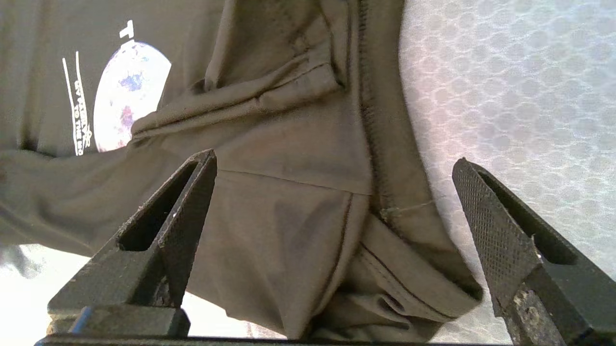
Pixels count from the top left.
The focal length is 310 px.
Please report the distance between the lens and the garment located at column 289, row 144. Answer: Approximately 7.2 inches.
